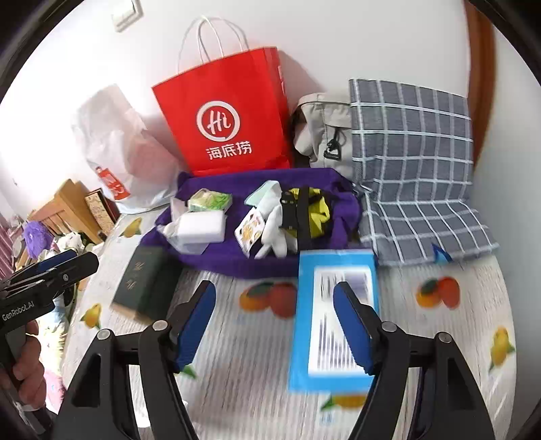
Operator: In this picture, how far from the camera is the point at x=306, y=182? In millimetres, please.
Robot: 387
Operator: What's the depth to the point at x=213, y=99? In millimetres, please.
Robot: 301
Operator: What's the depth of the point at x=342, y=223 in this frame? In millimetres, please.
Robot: 290
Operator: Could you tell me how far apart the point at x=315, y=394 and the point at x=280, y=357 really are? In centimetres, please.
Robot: 6.5
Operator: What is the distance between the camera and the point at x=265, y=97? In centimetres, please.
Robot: 29.8
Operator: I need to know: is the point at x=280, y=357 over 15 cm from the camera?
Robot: Yep.
